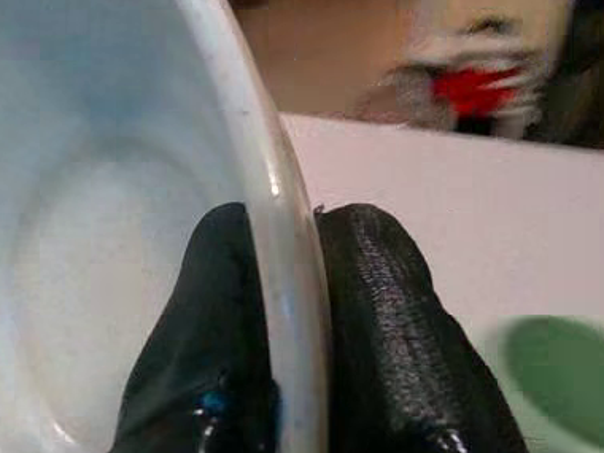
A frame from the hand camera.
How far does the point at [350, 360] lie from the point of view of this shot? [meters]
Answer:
0.065
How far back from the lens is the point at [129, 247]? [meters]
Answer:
0.121
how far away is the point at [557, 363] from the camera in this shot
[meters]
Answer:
0.282
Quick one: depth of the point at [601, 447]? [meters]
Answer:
0.269
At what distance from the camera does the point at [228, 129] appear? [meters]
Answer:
0.066
